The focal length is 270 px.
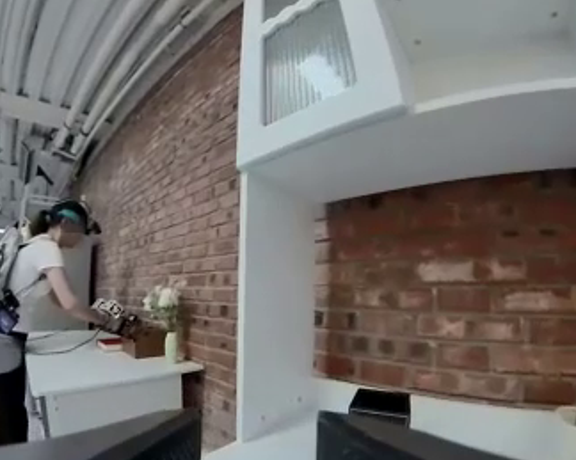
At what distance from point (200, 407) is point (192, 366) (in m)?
0.190

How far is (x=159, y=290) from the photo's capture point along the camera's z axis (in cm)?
96.2

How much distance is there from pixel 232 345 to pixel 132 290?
0.932 metres

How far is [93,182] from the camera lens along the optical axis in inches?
95.60

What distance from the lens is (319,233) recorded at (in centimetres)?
72.8

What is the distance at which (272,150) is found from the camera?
439 mm

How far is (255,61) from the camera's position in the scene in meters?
0.520

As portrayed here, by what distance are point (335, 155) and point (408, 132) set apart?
0.120 meters

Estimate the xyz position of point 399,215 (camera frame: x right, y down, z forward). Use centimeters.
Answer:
(25.6, -3.7, 61.1)

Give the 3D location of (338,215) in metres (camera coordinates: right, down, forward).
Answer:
(0.131, -0.038, 0.703)

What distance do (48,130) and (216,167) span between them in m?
3.090

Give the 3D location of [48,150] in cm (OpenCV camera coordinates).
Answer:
(-278.8, -109.4, 250.4)

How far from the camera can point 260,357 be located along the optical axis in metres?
0.445

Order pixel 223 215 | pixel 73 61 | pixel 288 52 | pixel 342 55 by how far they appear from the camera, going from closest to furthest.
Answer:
pixel 342 55
pixel 288 52
pixel 223 215
pixel 73 61

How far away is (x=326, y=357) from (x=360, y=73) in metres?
0.611

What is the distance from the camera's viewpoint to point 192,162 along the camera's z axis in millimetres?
1190

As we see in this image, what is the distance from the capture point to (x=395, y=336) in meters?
0.554

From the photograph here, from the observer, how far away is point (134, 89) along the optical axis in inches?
73.29

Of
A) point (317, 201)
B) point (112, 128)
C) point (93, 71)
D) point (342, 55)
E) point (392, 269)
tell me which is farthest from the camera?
point (112, 128)

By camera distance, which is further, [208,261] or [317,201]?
[208,261]

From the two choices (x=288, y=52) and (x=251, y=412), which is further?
(x=288, y=52)

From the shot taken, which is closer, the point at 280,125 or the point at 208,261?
the point at 280,125

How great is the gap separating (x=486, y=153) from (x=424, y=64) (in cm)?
30.7
